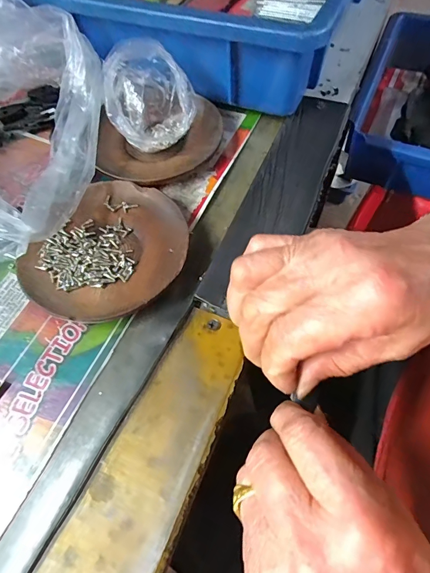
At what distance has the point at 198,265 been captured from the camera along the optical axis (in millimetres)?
263

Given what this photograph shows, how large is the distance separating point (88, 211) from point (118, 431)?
0.529 ft

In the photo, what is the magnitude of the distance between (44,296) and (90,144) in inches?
5.09

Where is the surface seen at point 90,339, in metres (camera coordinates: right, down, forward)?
(-0.080, 0.034, 0.238)

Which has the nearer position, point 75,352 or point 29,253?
point 75,352

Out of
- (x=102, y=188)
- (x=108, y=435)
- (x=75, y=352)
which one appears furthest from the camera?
(x=102, y=188)

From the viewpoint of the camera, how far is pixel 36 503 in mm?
193

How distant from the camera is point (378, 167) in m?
0.438

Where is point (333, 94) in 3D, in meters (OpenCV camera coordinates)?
(0.114, -0.184, 0.355)

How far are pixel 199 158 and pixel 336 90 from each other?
0.166m

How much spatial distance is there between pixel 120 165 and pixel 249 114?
0.412 ft

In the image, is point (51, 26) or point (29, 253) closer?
point (29, 253)

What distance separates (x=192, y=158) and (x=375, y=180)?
0.273 metres

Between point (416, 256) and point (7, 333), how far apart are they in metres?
0.242

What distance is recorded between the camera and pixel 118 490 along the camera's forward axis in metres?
0.196

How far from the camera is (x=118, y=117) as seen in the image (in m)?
0.296

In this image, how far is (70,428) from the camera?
0.210 m

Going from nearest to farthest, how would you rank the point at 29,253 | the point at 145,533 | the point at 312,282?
the point at 312,282 < the point at 145,533 < the point at 29,253

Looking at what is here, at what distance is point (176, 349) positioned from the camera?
233 mm

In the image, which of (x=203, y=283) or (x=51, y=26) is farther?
(x=51, y=26)

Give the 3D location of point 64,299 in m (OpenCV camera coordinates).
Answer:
(-0.097, 0.009, 0.239)

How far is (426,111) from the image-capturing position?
0.534m

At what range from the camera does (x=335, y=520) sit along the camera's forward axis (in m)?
0.133
